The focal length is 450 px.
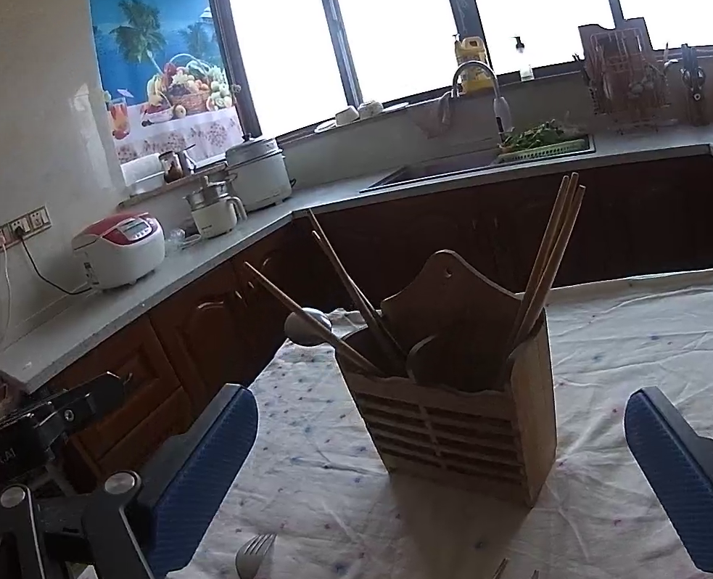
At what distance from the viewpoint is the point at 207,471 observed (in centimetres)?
8.9

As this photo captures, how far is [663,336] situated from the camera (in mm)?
405

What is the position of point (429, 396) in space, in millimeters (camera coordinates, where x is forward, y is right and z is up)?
(300, 49, -74)

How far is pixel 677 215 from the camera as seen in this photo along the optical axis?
1019 mm

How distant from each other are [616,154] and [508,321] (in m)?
1.035

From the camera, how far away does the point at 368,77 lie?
2.068m

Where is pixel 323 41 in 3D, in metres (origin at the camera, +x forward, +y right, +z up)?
(2.067, -0.219, 1.268)

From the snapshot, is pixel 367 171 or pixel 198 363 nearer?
pixel 198 363

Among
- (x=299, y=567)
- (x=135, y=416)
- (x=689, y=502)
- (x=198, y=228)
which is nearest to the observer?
(x=689, y=502)

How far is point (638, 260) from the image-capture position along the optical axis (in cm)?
113.9

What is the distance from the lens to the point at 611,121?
52.96 inches

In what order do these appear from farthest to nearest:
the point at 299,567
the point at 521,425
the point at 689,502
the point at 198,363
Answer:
the point at 198,363, the point at 299,567, the point at 521,425, the point at 689,502

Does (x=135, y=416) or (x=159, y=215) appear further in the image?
(x=159, y=215)

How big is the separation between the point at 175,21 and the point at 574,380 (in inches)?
95.81

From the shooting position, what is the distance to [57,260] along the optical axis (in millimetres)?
1353

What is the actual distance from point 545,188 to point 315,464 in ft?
3.516

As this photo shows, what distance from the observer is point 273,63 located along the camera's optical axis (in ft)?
7.375

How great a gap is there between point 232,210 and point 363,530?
1489 mm

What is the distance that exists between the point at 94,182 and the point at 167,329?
31.38 inches

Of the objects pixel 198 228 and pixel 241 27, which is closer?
pixel 198 228

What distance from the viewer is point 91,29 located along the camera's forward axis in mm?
1391

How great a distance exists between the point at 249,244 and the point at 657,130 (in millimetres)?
1455

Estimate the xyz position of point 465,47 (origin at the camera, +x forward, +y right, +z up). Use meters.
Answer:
(1.625, 0.421, 1.006)
